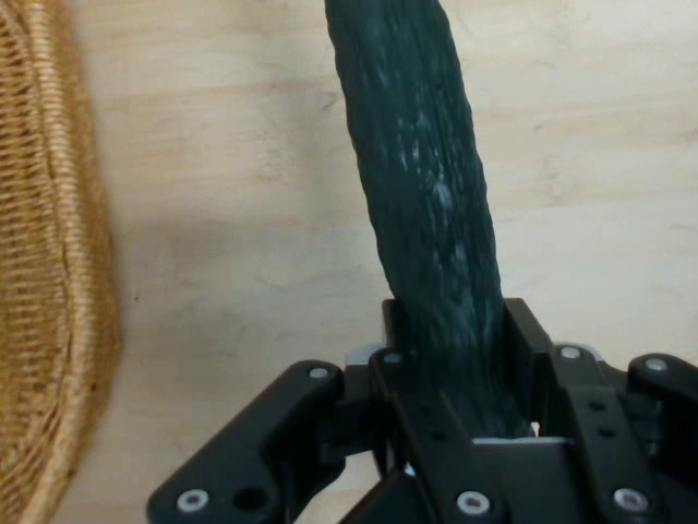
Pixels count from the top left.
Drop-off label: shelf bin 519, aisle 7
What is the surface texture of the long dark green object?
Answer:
bumpy and wrinkled
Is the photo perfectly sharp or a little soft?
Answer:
a little soft
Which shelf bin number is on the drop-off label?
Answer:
bin 519
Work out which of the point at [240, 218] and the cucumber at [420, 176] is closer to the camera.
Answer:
cucumber
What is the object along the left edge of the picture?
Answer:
It is a woven wicker basket.
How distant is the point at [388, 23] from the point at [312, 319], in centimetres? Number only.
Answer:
16.8
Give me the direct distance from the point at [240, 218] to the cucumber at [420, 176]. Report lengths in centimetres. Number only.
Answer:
16.3
